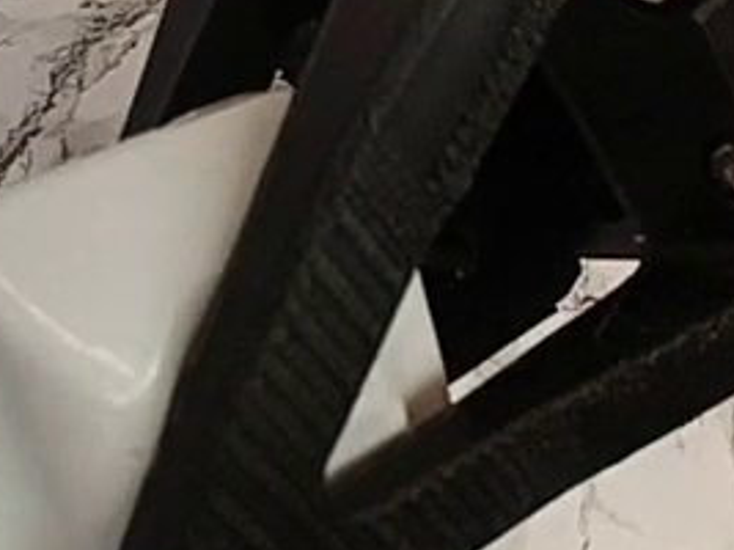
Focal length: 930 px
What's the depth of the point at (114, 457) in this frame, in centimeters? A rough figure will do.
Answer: 6 cm.
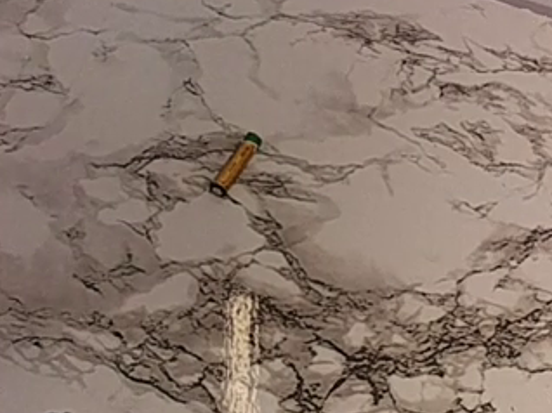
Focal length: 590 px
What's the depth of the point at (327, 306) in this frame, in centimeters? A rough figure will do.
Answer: 31 cm.
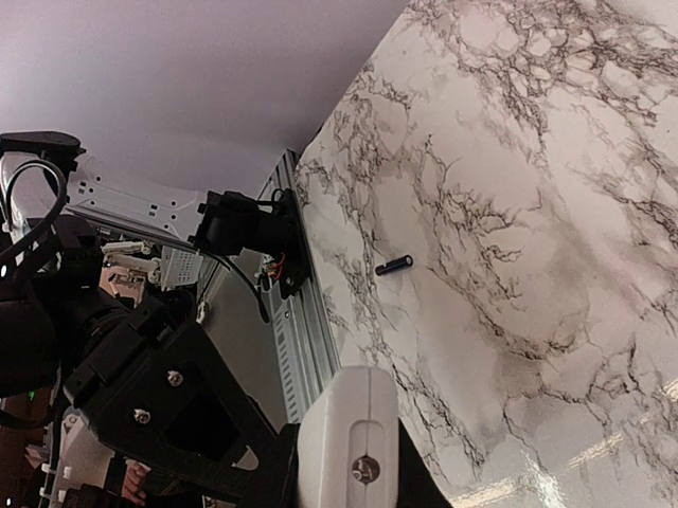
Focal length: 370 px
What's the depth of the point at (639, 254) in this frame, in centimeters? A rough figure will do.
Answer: 16 cm.
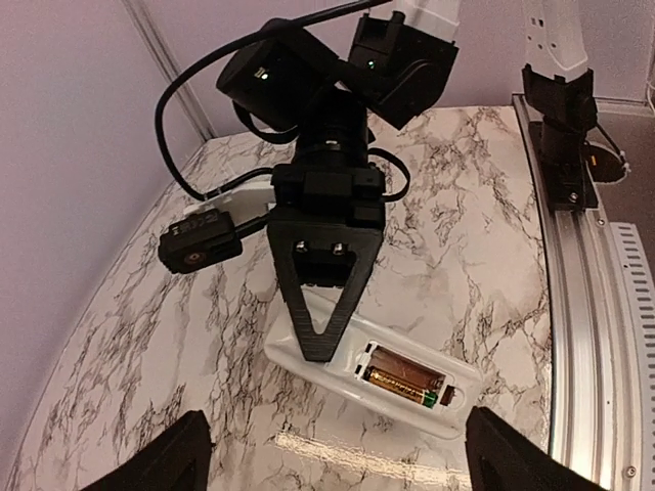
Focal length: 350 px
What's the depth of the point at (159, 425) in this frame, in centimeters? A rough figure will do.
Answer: 33 cm.
